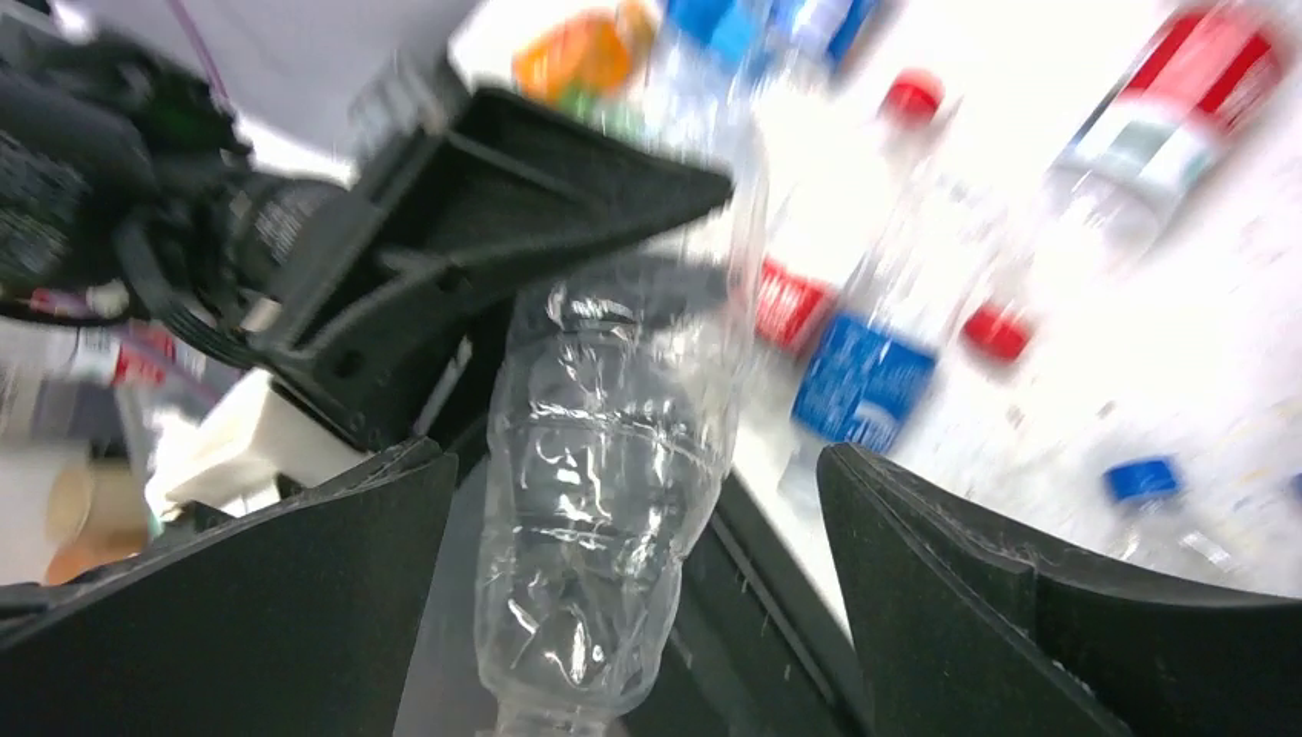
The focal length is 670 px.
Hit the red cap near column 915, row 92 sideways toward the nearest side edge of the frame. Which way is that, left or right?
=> right
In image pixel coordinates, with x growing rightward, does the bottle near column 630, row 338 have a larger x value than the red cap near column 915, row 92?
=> no
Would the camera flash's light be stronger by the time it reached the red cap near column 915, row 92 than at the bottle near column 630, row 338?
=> no
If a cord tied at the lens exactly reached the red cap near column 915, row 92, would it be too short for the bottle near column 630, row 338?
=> no
